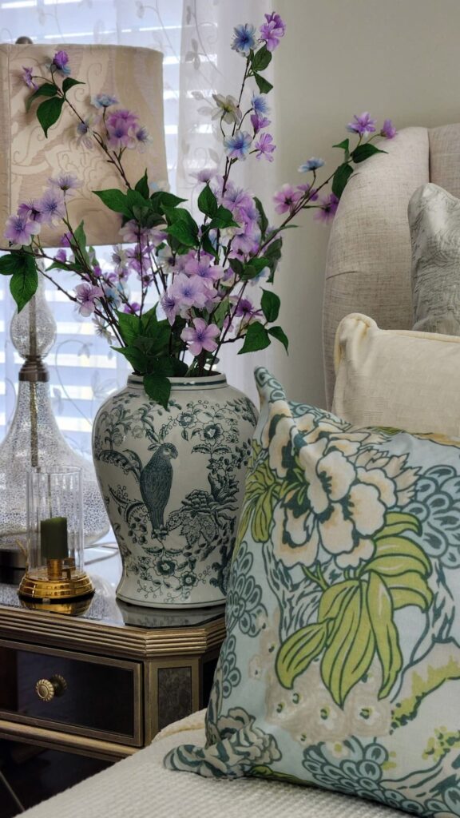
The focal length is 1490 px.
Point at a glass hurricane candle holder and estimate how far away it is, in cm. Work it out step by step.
Location: (56, 543)
Edges: (54, 470), (57, 612)
Apparent size = √((57 − 54)² + (612 − 470)²) = 142 px
Actual size ≈ 20.0 cm
Depth = focal length × actual size ÷ apparent size = 1490 × 20.0 ÷ 142 = 209.9 cm
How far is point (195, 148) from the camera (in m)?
2.515
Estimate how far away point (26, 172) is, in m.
2.193
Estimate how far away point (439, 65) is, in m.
2.339
